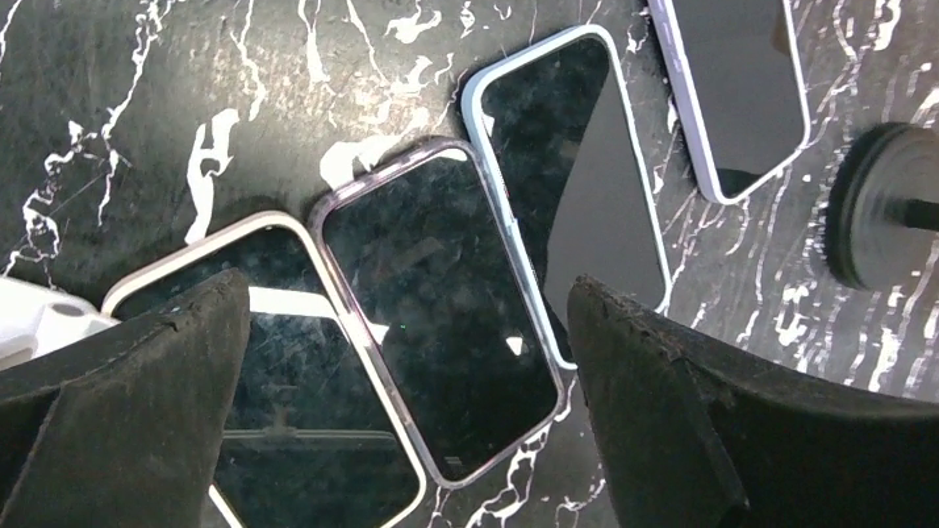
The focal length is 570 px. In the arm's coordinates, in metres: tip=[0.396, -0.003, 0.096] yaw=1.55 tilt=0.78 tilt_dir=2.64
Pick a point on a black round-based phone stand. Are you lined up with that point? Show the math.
Black round-based phone stand: pixel (884, 215)
Spot straight below the gripper: (330, 230)
Gap right in the picture ≈ 0.356 m
Gap up in the picture ≈ -0.023 m (measured in the arm's xy plane; from this camera angle, the point appears above the landing spot)
Picture right, in the arm's axes = (cos(yaw), sin(yaw)) = (cos(1.55), sin(1.55)) = (0.021, 1.000)
Picture up, in the arm's axes = (-sin(yaw), cos(yaw)) = (-1.000, 0.021)
Move = gap right × picture right + gap up × picture up = 0.356 × (0.021, 1.000) + (-0.023) × (-1.000, 0.021) = (0.030, 0.356) m
Target = tip + move = (0.396, -0.003) + (0.030, 0.356) = (0.426, 0.353) m
Length of the move = √(0.030² + 0.356²) = 0.357 m
Lined up (within 0.02 m)? 0.357 ≥ 0.02, so no
